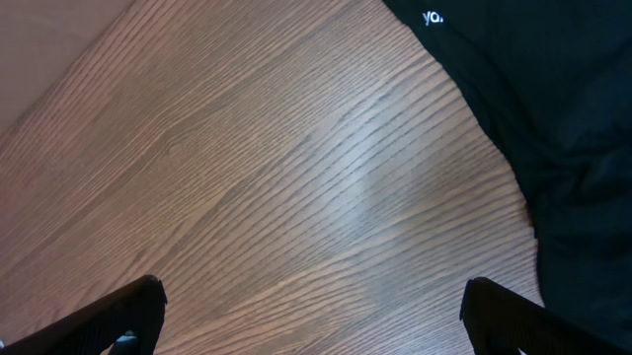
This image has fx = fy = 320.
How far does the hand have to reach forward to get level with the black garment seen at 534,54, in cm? The black garment seen at 534,54 is 20.4 cm ahead.
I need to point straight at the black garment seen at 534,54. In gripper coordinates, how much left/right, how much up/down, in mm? Go 178 mm right and 54 mm up.
